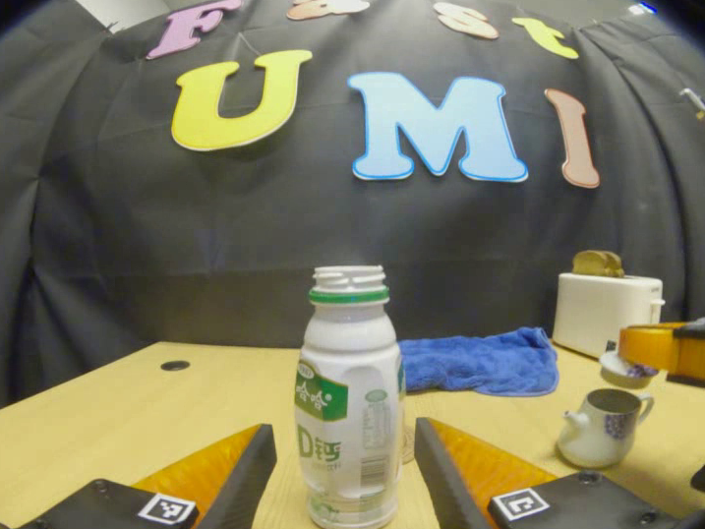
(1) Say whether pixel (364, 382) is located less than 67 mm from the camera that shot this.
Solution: nope
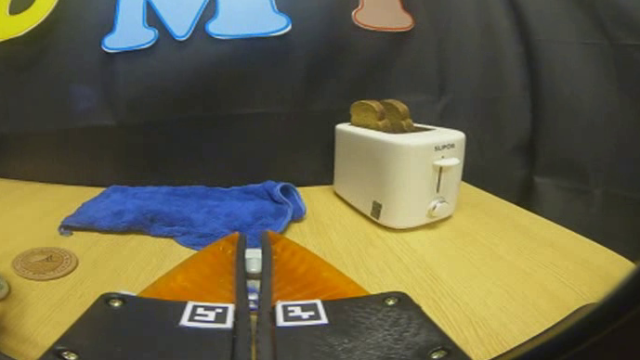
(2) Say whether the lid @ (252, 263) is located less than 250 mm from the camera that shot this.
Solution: yep
